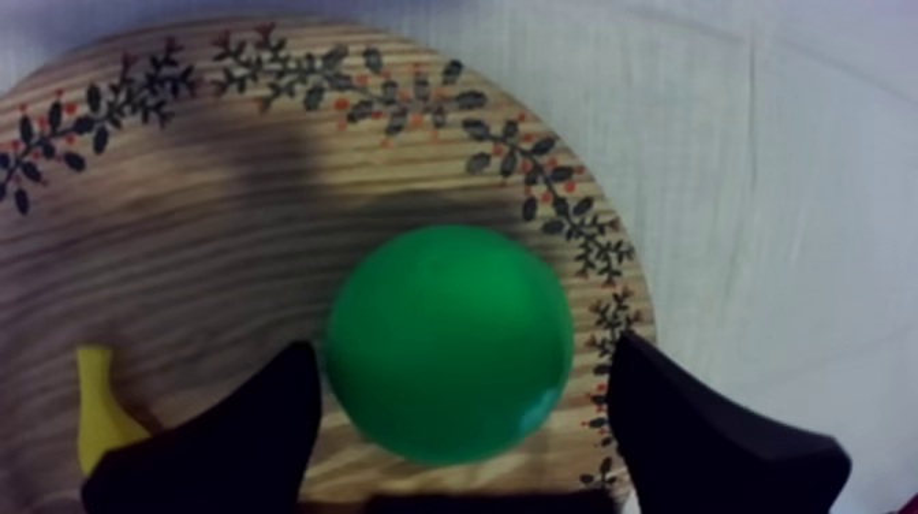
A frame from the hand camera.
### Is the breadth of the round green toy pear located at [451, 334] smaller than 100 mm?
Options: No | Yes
Yes

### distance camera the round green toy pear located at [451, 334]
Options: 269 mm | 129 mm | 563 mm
129 mm

